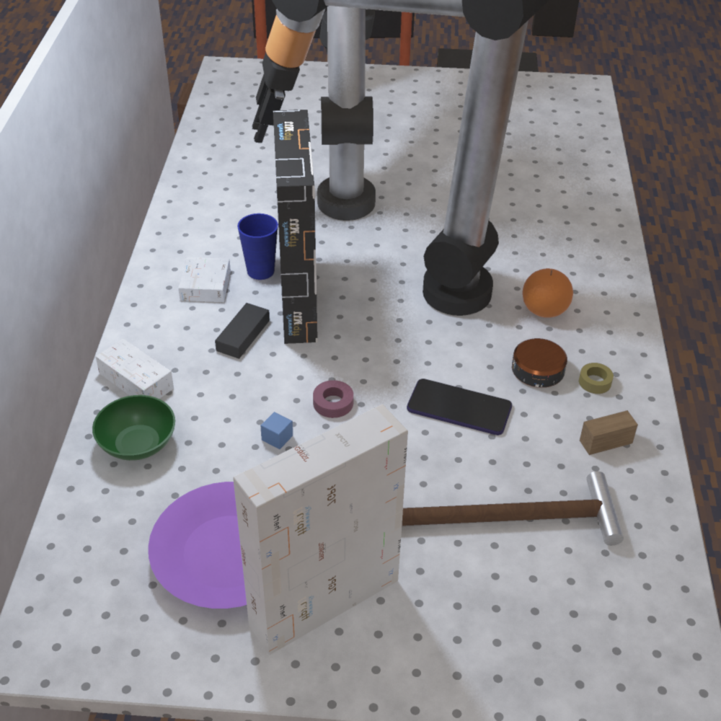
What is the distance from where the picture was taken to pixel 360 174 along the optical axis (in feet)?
6.374

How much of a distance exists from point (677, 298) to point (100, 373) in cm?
196.6

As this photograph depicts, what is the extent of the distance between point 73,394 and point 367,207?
636 mm

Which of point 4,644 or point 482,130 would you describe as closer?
point 4,644

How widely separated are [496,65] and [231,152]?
79.8 centimetres

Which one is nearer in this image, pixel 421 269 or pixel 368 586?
pixel 368 586

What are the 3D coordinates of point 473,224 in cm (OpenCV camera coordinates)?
(17.9, -21.5, 167.9)

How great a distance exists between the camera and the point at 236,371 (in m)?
1.683

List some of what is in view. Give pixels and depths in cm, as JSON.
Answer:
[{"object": "can", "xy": [539, 363], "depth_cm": 165.7}]

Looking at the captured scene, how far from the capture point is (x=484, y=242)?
68.21 inches

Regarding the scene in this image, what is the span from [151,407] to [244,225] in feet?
1.299

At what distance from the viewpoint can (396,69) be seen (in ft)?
7.835

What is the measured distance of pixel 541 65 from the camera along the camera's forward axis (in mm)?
4086

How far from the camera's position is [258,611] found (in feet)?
4.203

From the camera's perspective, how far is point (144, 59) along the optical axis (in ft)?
7.415

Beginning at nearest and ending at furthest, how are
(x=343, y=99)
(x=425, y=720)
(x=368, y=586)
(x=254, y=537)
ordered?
1. (x=254, y=537)
2. (x=425, y=720)
3. (x=368, y=586)
4. (x=343, y=99)

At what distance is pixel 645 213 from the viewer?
339.6 centimetres

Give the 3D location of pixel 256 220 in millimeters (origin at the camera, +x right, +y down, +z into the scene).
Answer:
(-180, -240, 1826)
